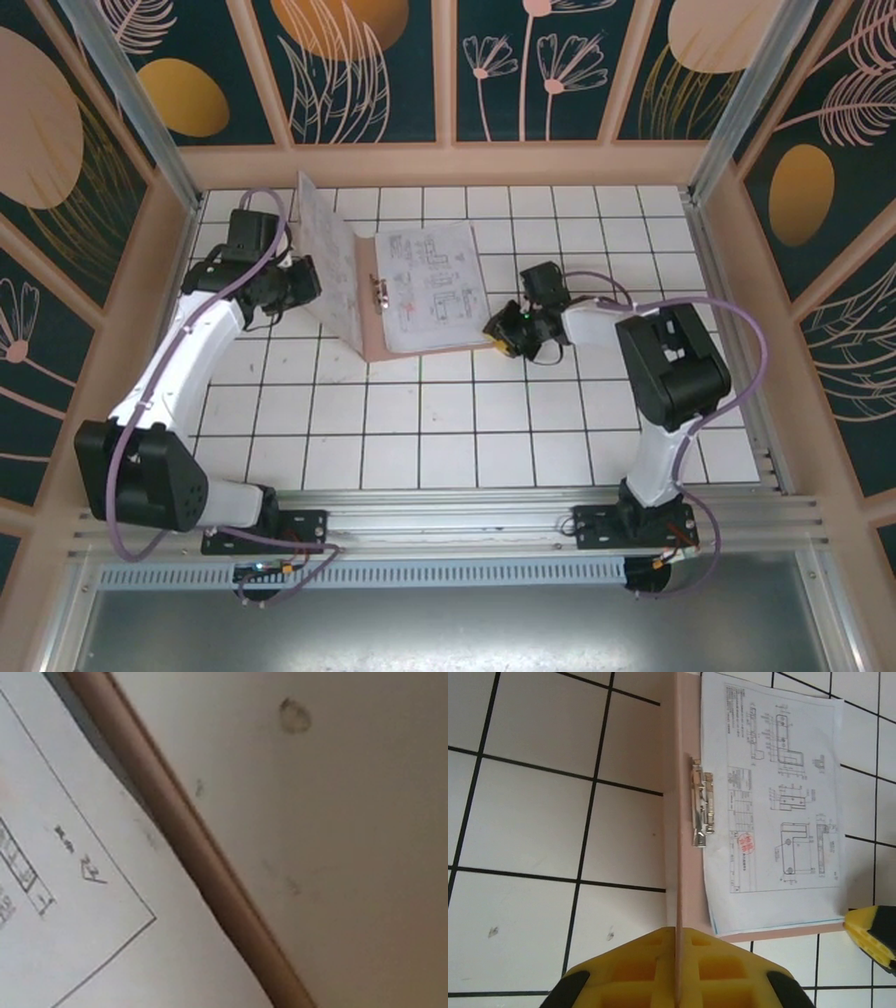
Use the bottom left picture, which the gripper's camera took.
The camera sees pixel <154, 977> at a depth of 10.6 centimetres.
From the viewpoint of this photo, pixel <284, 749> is 7.3 centimetres away.
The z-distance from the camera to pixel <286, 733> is 7.3 centimetres.
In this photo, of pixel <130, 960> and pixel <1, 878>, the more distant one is pixel <1, 878>.
